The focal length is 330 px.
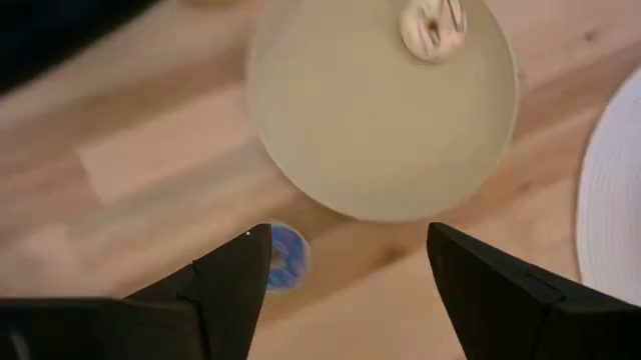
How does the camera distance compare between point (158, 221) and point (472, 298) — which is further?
point (158, 221)

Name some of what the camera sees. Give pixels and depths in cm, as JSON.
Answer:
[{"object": "tiny blue donut", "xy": [287, 257], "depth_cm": 23.2}, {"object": "tiny cream donut", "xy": [432, 28], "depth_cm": 24.2}]

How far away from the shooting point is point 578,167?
270mm

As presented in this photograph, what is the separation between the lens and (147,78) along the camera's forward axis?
0.789 ft

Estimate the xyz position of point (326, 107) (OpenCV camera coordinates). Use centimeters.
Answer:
(0.2, -5.7, 24.6)

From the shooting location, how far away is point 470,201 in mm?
260

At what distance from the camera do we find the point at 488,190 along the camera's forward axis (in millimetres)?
262

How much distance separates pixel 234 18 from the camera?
9.73 inches

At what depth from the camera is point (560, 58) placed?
0.271m

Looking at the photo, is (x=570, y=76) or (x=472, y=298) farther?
(x=570, y=76)

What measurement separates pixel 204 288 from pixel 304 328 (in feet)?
0.669

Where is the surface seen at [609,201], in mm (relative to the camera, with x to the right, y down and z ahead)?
(240, 15, 268)

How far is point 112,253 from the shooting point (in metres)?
0.235

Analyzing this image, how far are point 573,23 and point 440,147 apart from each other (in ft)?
0.541

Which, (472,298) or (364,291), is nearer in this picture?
(472,298)

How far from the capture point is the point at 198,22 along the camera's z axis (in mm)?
245

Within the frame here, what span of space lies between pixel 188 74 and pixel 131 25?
56mm

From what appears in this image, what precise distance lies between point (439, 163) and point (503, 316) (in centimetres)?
19.2
